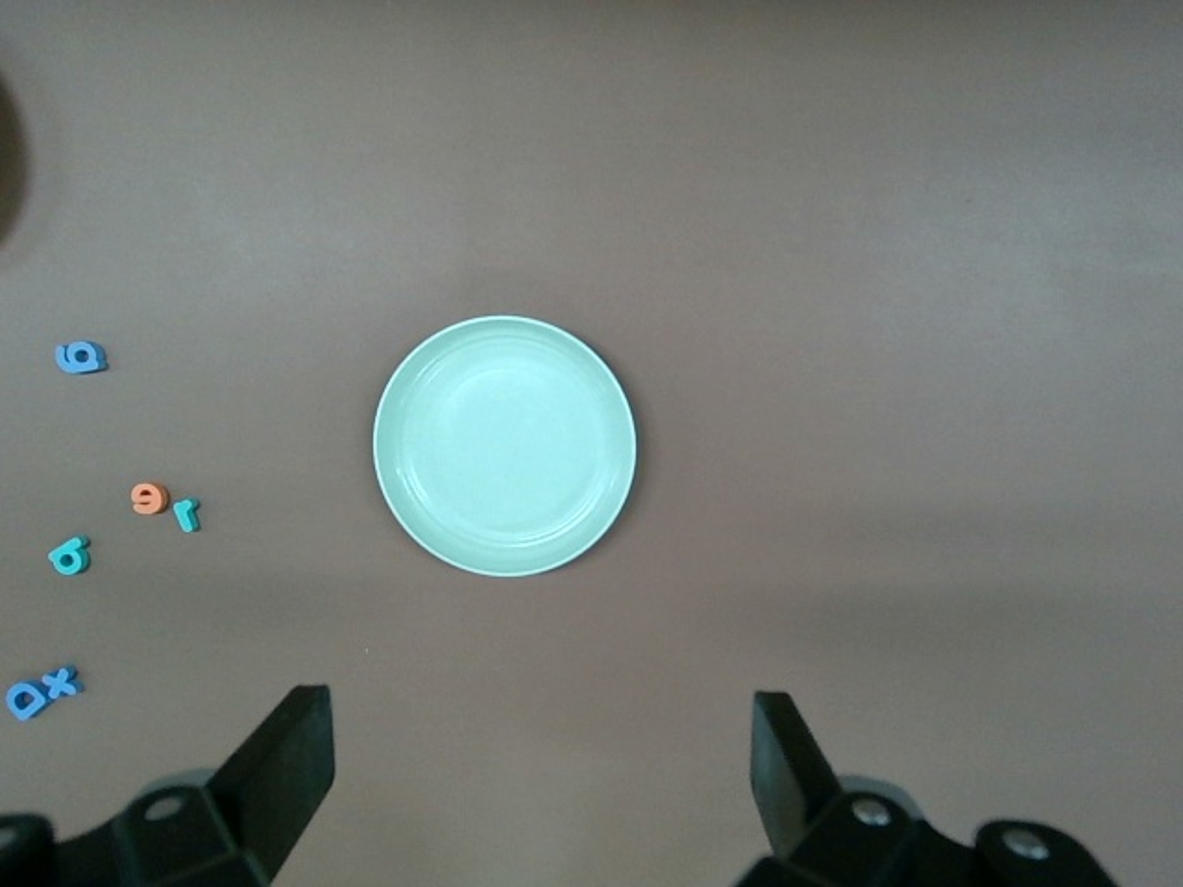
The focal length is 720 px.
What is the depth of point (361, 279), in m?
0.55
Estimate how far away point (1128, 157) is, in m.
0.52
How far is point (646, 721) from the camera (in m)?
0.59
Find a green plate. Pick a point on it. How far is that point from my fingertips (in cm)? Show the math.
Where the fingertips would meet: at (549, 706), depth ≈ 16.4 cm
Green plate: at (503, 446), depth ≈ 55.8 cm
Forward = object depth − fingertip depth = 55.8 − 16.4 = 39.4 cm
Right of the fingertips ≈ -6.1 cm
Down from the fingertips ≈ -6.0 cm
Distance = √(forward² + right² + down²) = √(39.4² + (-6.1)² + (-6.0)²) = 40.3 cm
